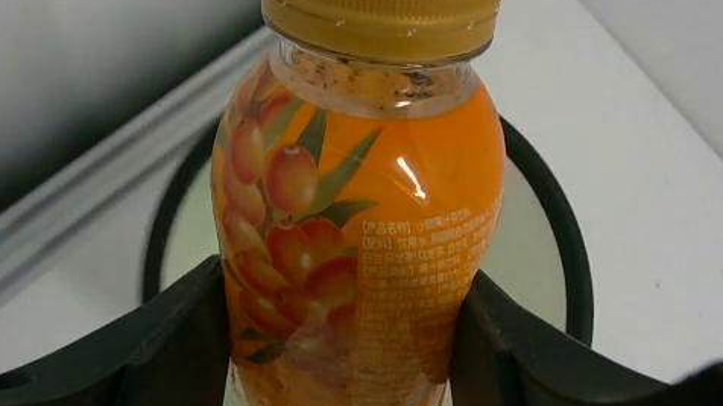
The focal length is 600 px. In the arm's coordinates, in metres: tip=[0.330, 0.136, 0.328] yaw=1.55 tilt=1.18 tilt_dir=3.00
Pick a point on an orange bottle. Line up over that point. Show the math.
Orange bottle: pixel (360, 146)
Where the gripper would land: (339, 269)
Offset right in the image ≈ -0.010 m, ignoring height (the point only appears right of the landing spot because of the viewpoint)
Offset up in the image ≈ 0.011 m
Image right, in the arm's axes = (cos(yaw), sin(yaw)) = (cos(1.55), sin(1.55)) = (0.021, 1.000)
Image up, in the arm's axes = (-sin(yaw), cos(yaw)) = (-1.000, 0.021)
Move = offset right × image right + offset up × image up = -0.010 × (0.021, 1.000) + 0.011 × (-1.000, 0.021) = (-0.011, -0.010) m
Goal = tip + move = (0.330, 0.136) + (-0.011, -0.010) = (0.319, 0.126) m
Distance to move = √((-0.011)² + (-0.010)²) = 0.015 m
Already lined up (within 0.02 m)? 0.015 < 0.02, so yes
